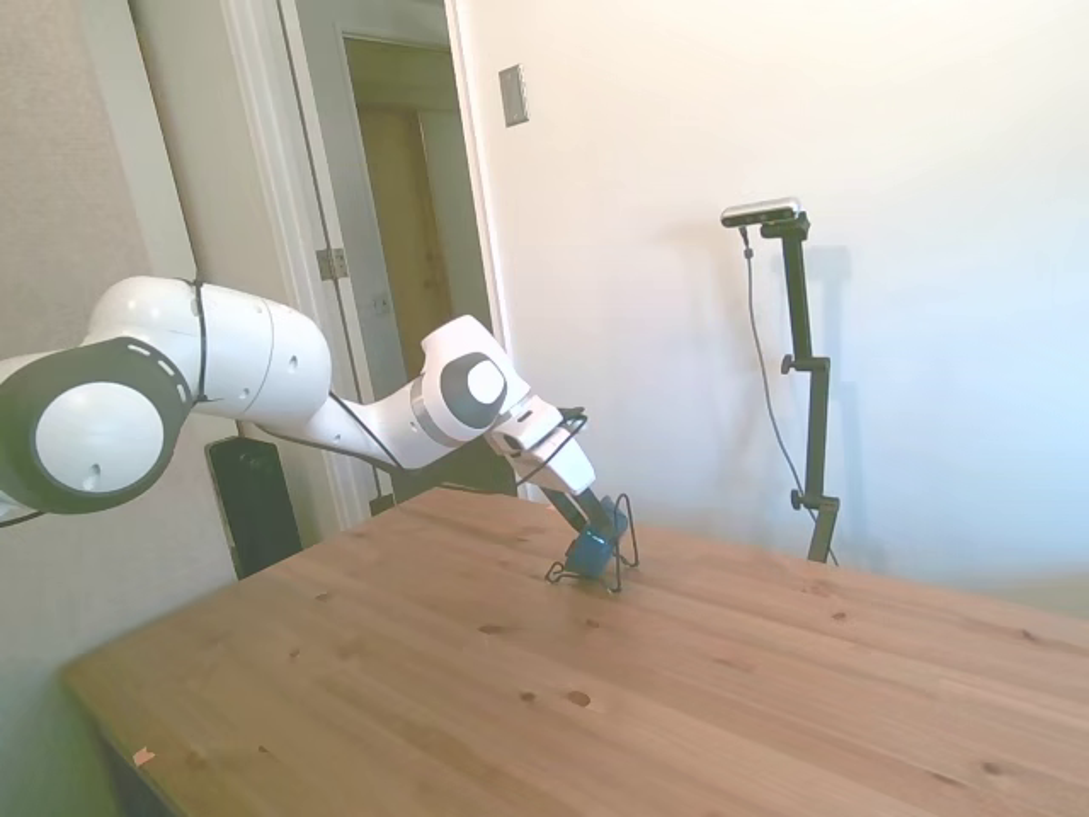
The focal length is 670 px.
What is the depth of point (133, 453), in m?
0.420
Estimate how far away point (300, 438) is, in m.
0.685
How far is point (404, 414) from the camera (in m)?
0.759
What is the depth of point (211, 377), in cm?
51.9
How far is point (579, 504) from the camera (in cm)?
84.0
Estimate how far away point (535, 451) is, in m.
0.792
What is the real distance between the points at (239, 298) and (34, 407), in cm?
18.9
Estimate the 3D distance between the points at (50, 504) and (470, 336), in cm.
48.1
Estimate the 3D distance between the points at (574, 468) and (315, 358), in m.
0.337
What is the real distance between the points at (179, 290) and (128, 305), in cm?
3.8
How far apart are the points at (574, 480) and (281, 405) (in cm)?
35.3
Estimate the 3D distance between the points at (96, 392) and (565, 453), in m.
0.493
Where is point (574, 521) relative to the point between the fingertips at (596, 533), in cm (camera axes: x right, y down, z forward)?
-2.9, -1.1, 3.2
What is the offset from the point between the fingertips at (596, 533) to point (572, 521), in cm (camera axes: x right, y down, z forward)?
-3.1, -1.1, 3.1
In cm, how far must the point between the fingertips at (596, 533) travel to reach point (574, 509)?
5.1
